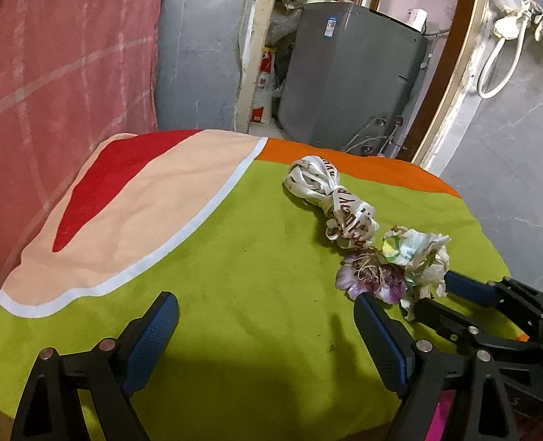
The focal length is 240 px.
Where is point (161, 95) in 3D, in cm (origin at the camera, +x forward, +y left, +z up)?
(49.7, 27.2, 31.6)

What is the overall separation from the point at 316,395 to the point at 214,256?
0.325ft

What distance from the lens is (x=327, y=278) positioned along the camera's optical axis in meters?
0.153

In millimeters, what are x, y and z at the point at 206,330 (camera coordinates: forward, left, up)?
(106, 31, -54)

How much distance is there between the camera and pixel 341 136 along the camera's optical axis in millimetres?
1087

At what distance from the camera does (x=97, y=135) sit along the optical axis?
22.1cm

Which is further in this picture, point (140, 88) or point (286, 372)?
point (140, 88)

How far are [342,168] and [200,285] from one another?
0.633ft

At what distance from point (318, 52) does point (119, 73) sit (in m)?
0.961

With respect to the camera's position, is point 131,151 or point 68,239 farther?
point 131,151

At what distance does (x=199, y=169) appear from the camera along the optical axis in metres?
0.191

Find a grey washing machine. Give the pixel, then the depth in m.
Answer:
(349,71), 0.856 m

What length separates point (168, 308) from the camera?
0.095 metres

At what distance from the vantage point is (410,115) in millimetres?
911

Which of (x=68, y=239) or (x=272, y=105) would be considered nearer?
(x=68, y=239)

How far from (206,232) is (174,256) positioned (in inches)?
1.15

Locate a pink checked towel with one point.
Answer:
(47, 82)

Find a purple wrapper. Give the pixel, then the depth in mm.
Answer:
(372,279), 142 mm

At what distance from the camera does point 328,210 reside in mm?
177

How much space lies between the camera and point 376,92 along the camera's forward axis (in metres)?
0.937
